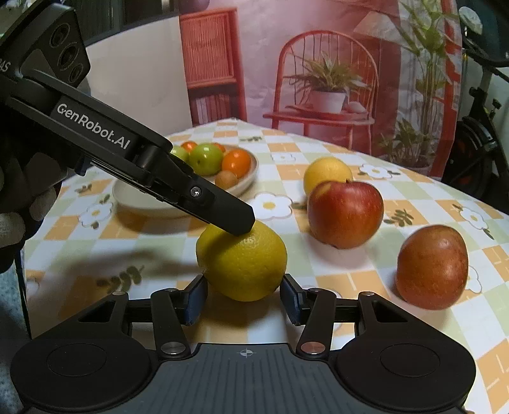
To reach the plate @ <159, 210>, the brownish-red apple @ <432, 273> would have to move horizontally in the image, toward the left.
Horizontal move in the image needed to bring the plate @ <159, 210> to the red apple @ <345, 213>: right.
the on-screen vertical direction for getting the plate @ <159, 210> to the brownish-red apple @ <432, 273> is down
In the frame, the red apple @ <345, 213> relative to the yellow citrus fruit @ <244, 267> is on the right.
